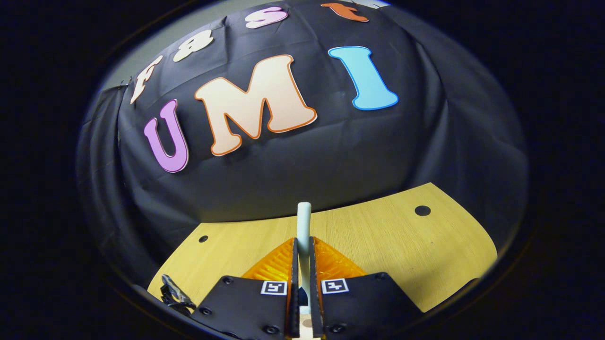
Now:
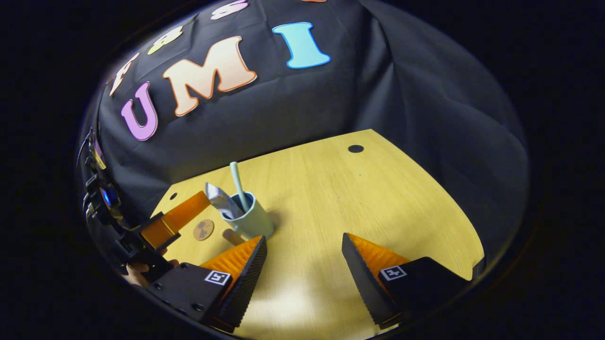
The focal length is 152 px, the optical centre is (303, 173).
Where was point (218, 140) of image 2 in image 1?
[264, 190]
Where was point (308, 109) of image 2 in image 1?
[374, 162]
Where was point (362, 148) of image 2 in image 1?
[429, 210]
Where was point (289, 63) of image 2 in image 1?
[355, 102]
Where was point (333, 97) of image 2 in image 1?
[399, 148]
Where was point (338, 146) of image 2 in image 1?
[403, 207]
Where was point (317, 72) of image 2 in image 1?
[385, 116]
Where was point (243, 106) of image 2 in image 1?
[299, 154]
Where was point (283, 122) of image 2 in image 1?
[345, 176]
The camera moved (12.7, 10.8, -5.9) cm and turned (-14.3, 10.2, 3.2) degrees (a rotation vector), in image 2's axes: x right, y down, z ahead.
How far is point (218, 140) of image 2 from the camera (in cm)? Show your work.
In image 1: (264, 190)
Lens distortion: too large to triangulate
Depth ≈ 55.8 cm
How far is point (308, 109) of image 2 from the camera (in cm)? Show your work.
In image 1: (374, 162)
Lens distortion: too large to triangulate
Depth ≈ 54.4 cm
